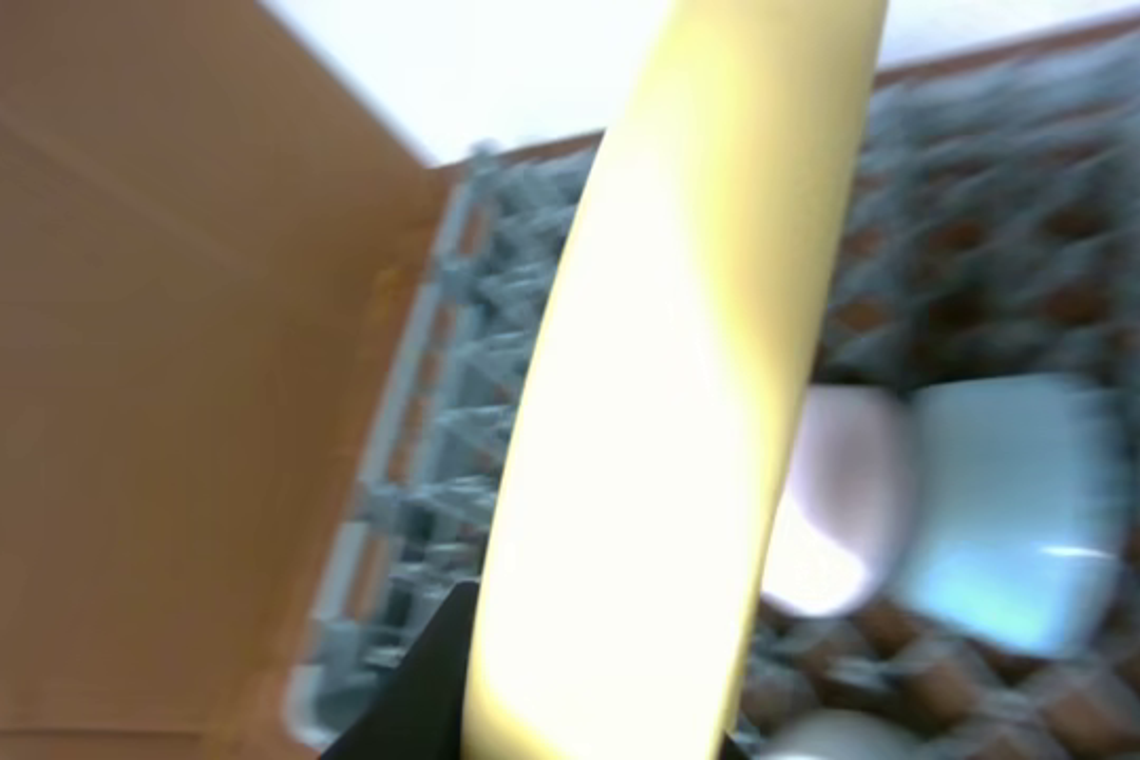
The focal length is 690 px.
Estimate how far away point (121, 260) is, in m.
0.523
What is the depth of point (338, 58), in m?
0.663
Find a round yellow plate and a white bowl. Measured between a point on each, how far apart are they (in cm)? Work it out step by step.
Round yellow plate: at (670, 362), depth: about 6.0 cm
White bowl: at (841, 497), depth: about 29.8 cm
Difference in the image plane: about 13.4 cm
Depth difference = 29.8 - 6.0 = 23.8 cm
Total distance = sqrt(difference in the image plane^2 + depth difference^2) = sqrt(13.4^2 + 23.8^2) = 27.3 cm
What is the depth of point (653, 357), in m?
0.060
